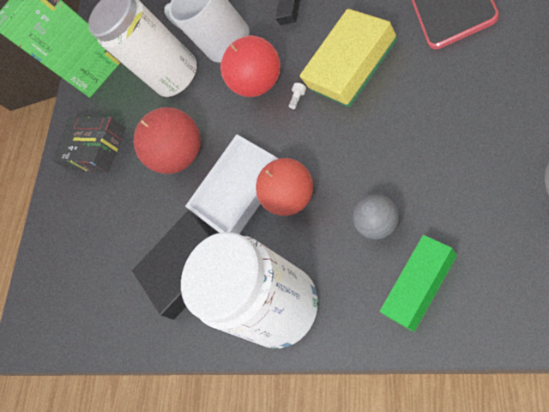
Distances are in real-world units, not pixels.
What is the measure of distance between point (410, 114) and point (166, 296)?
1.068 feet

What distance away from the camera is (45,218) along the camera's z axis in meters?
0.813

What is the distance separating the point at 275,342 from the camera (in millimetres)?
534

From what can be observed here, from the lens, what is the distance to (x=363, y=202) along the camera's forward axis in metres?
0.530

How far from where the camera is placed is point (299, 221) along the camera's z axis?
60.6 centimetres

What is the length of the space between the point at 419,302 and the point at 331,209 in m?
0.146

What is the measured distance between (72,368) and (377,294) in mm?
386

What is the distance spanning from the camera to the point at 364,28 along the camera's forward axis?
623 millimetres

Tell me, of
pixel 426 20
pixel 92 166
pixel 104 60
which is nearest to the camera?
pixel 426 20

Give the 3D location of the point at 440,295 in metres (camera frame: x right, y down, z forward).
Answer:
(0.148, 0.080, 0.505)

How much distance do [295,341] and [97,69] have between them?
53.9 cm

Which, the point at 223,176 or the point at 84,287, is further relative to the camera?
the point at 84,287

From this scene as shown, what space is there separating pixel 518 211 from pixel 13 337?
25.10 inches

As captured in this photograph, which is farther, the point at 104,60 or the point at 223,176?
the point at 104,60

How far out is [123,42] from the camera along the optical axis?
68.0cm

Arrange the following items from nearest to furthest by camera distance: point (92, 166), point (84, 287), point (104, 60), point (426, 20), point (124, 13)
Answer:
point (426, 20)
point (124, 13)
point (84, 287)
point (92, 166)
point (104, 60)

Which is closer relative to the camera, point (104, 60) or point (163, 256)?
point (163, 256)

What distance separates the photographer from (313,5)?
2.359ft

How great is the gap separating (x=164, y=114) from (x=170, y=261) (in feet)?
0.571

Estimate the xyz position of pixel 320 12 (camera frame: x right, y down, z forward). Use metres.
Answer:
(0.057, -0.242, 0.709)

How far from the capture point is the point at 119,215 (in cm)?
74.2

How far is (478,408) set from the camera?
1.157 meters

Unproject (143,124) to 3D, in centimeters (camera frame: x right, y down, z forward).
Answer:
(-15.5, -9.6, 67.2)
